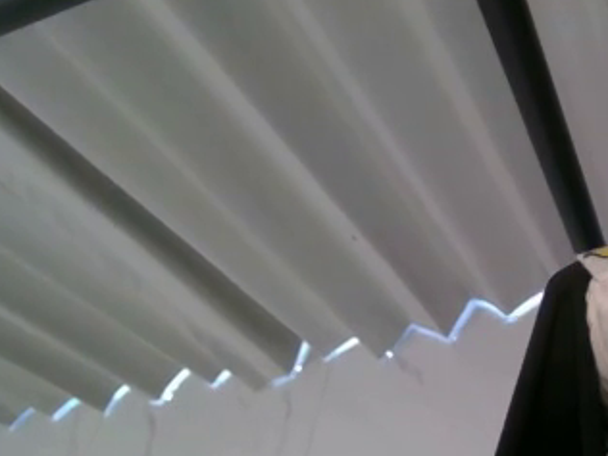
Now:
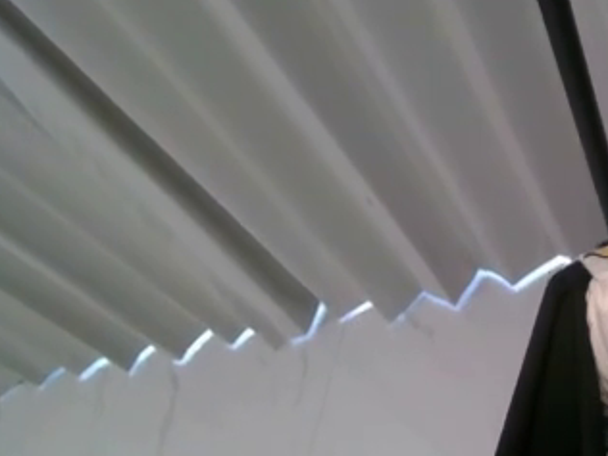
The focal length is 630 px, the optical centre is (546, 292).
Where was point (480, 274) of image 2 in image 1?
[472, 304]
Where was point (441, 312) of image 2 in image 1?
[432, 346]
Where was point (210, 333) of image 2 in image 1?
[188, 372]
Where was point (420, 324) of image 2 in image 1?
[407, 364]
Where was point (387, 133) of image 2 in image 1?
[366, 173]
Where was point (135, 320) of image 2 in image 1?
[108, 362]
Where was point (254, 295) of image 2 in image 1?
[231, 336]
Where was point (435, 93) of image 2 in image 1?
[417, 132]
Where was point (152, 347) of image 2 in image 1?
[127, 387]
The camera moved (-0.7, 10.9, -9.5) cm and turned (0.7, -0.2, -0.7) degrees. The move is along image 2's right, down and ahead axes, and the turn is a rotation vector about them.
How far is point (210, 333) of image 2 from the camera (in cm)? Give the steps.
Match in image 1: (188, 372)
Lens distortion: small
Corrected for the turn = (188, 372) rotated by (-0.7, 0.2, 0.7) degrees = (189, 375)
Disparity in y = 375 - 333 = 42 px
Pixels from centre = 375 - 292 = 83 px
Depth = (focal length * move down - pixels from centre * move ahead) / disparity = (630 * 10.9 - 83 * (-9.5)) / 42 = (6867 - (-788.5)) / 42 = 7655.5 / 42 = 182.3 cm
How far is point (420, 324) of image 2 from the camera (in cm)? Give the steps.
Match in image 1: (407, 364)
Lens distortion: small
Corrected for the turn = (407, 364) rotated by (-0.7, 0.2, 0.7) degrees = (408, 370)
Disparity in y = 370 - 324 = 46 px
Pixels from centre = 370 - 292 = 78 px
Depth = (focal length * move down - pixels from centre * move ahead) / disparity = (630 * 10.9 - 78 * (-9.5)) / 46 = (6867 - (-741)) / 46 = 7608 / 46 = 165.4 cm
